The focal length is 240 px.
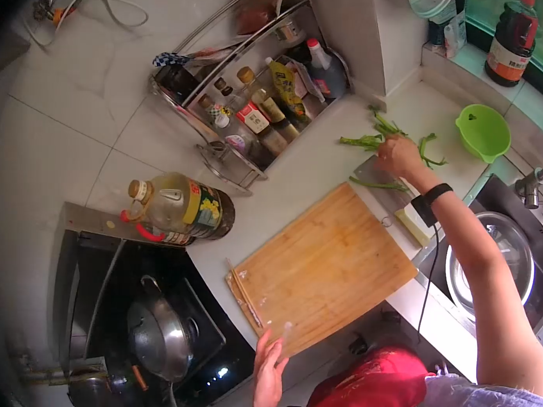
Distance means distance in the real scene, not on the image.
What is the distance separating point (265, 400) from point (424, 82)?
936 millimetres

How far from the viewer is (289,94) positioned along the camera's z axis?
0.645m

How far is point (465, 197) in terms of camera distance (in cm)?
46.8

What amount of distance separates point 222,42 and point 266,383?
29.20 inches

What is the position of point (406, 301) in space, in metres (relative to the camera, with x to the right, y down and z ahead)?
(0.318, 0.240, 0.481)

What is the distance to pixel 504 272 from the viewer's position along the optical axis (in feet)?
0.660

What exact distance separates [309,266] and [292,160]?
0.317m

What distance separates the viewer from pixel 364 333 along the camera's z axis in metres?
1.125

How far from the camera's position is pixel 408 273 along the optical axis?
19.36 inches

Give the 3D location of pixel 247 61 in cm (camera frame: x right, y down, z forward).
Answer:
(-8.9, -40.8, 61.4)

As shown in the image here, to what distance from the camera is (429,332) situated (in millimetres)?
430

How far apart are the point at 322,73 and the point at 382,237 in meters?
0.471

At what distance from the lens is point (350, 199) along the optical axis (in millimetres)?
602

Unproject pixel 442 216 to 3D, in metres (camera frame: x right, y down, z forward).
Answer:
(0.290, 0.019, 0.336)

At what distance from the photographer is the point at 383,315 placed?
1.083m

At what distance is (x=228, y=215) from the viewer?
0.746 m

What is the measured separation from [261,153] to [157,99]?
32.6 centimetres
